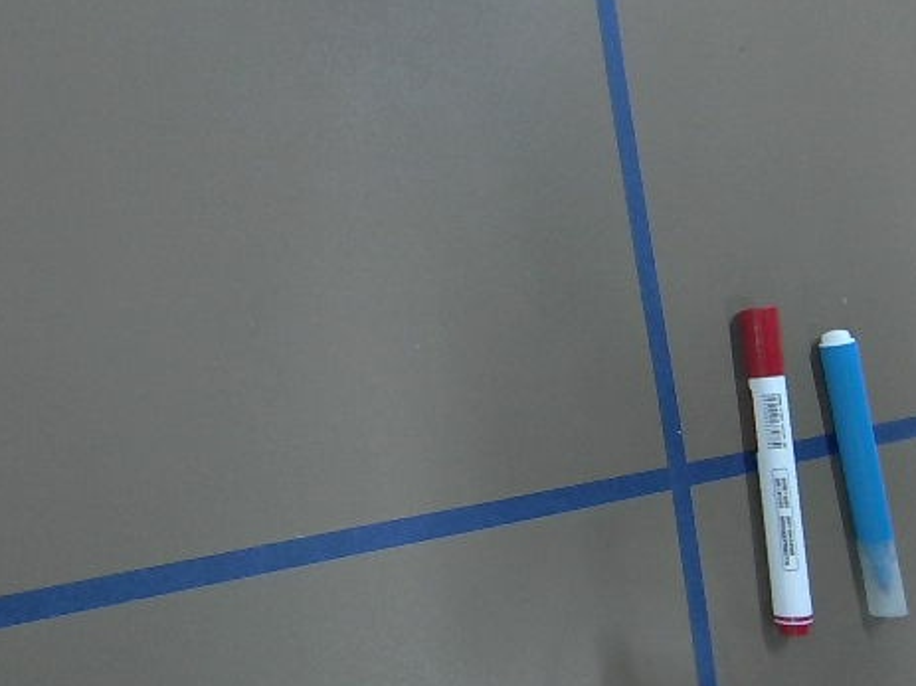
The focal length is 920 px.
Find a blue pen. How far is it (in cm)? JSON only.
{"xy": [839, 348], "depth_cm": 41.7}
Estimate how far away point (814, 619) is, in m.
0.416
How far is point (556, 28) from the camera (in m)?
0.386
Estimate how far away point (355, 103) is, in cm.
35.1
